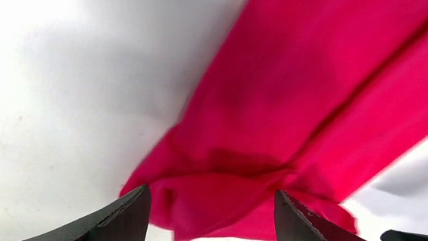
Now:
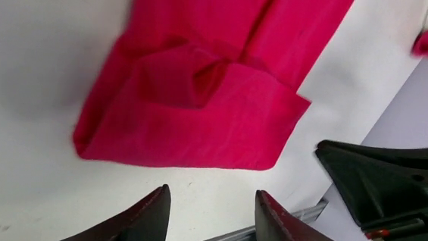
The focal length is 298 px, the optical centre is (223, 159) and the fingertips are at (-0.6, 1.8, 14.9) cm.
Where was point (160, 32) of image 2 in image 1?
[203, 147]
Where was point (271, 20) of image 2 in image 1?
[337, 128]
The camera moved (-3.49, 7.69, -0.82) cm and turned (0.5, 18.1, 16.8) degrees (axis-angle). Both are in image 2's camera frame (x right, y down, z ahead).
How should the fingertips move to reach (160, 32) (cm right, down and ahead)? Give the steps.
In image 1: (203, 147)
Lens distortion: small
With the camera's turn undone = (203, 147) rotated by (-0.5, -18.1, -16.8) degrees = (102, 170)
Parallax in y = 170 − 32 = 138 px
Pixels from centre = 170 − 159 = 11 px
Depth = (focal length × move down − pixels from centre × move ahead) ÷ parallax = (298 × 7.69 − 11 × (-0.82)) ÷ 138 = (2291.62 − (-9.02)) ÷ 138 = 2300.64 ÷ 138 = 16.7 cm
Right of the camera = (x − centre x) × depth ÷ focal length = (160 − 223) × 16.7 ÷ 298 = -3.5 cm
Down from the camera = (y − centre y) × depth ÷ focal length = (32 − 159) × 16.7 ÷ 298 = -7.1 cm
From the fingertips = (right, down, depth) − fingertips = (-3.5, -7.1, 16.7) − (-0.6, 1.8, 14.9) = (-2.9, -8.9, 1.8) cm
Would the fingertips close on that exact spot? no
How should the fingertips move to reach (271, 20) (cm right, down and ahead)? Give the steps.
In image 1: (337, 128)
Lens distortion: small
With the camera's turn undone = (337, 128) rotated by (-0.5, -18.1, -16.8) degrees = (227, 116)
Parallax in y = 116 − 20 = 96 px
Pixels from centre = 116 − 159 = -43 px
Depth = (focal length × move down − pixels from centre × move ahead) ÷ parallax = (298 × 7.69 − (-43) × (-0.82)) ÷ 96 = (2291.62 − 35.26) ÷ 96 = 2256.36 ÷ 96 = 23.5 cm
Right of the camera = (x − centre x) × depth ÷ focal length = (271 − 223) × 23.5 ÷ 298 = 3.8 cm
Down from the camera = (y − centre y) × depth ÷ focal length = (20 − 159) × 23.5 ÷ 298 = -11.0 cm
From the fingertips = (right, down, depth) − fingertips = (3.8, -11.0, 23.5) − (-0.6, 1.8, 14.9) = (4.4, -12.8, 8.6) cm
Would the fingertips close on that exact spot? no
